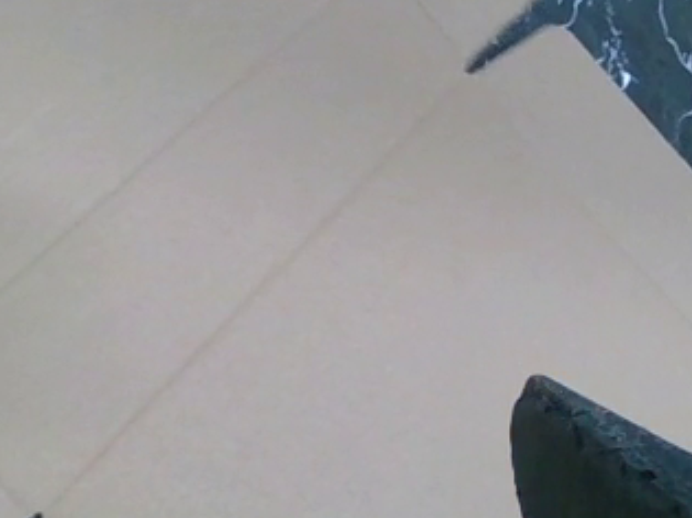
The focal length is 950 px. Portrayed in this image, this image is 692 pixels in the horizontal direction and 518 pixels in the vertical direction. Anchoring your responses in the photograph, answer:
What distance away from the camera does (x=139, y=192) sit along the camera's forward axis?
0.323 meters

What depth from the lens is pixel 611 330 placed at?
441mm

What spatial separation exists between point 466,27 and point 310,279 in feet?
0.471

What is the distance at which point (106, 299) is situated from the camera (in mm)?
309

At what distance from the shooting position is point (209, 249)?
33.4cm

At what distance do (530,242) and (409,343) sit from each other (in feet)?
0.269

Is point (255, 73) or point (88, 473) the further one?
point (255, 73)

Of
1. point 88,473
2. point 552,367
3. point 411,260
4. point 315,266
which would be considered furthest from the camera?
point 552,367

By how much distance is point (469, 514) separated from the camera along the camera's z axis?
0.378 metres

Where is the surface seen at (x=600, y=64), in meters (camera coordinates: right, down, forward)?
(0.120, -0.092, 0.468)

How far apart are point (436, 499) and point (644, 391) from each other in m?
0.129

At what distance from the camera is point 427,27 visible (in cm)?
41.0

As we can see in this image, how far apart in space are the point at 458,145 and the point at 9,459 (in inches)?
8.79

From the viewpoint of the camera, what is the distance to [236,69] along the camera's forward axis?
35.3 centimetres

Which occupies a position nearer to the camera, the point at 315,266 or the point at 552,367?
the point at 315,266

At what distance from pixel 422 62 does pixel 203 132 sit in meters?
0.111

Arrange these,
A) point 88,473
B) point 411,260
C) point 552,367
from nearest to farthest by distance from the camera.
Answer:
point 88,473
point 411,260
point 552,367

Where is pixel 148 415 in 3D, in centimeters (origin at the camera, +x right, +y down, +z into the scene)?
(-6.6, 5.2, 31.0)

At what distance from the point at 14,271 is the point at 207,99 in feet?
0.316

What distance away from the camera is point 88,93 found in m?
0.318

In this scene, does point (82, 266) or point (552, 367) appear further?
point (552, 367)

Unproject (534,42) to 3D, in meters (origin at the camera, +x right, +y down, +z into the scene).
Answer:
(0.084, -0.098, 0.445)

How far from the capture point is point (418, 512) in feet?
1.197
